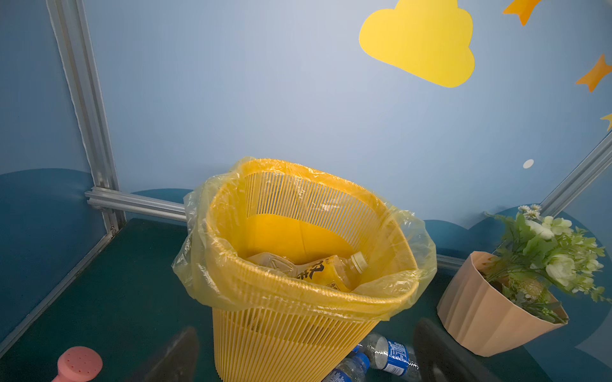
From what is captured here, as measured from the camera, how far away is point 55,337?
337 mm

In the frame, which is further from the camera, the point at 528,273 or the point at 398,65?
the point at 528,273

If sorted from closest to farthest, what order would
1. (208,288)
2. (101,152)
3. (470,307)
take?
1. (208,288)
2. (101,152)
3. (470,307)

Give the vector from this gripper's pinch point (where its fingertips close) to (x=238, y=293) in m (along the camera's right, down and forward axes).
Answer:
(-0.055, 0.017, 0.097)

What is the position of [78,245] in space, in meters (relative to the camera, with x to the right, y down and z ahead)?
(-0.481, 0.069, 0.462)

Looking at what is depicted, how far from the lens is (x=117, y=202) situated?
0.48 metres

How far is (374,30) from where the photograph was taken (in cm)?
37.5

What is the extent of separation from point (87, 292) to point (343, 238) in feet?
1.60

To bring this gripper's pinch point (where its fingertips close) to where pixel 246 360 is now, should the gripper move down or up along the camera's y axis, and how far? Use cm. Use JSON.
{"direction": "down", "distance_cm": 13.1}

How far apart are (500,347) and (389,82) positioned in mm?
616

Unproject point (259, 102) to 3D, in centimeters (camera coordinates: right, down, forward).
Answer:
(-8.3, -20.1, 42.9)

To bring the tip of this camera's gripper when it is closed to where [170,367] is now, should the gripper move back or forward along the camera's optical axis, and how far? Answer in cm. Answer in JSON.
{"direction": "back", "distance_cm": 1.9}

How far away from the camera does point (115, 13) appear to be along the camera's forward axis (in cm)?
34.3

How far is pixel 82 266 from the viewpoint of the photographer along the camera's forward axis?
459mm

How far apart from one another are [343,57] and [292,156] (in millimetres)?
205

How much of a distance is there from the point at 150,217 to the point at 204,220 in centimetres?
49.0

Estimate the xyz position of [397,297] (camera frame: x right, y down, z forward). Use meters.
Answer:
(0.089, 0.075, 0.198)

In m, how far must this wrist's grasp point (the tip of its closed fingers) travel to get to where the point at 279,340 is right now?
0.17

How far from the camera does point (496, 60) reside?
1.350 ft

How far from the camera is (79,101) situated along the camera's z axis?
389mm

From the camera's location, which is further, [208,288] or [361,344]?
[361,344]

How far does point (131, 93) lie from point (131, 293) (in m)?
0.36

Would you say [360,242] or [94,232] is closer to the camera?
[360,242]

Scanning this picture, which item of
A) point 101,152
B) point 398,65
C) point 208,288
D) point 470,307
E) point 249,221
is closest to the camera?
point 208,288

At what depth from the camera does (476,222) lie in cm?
64.2

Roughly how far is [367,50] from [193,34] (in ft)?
0.99

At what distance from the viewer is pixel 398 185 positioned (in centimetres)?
55.4
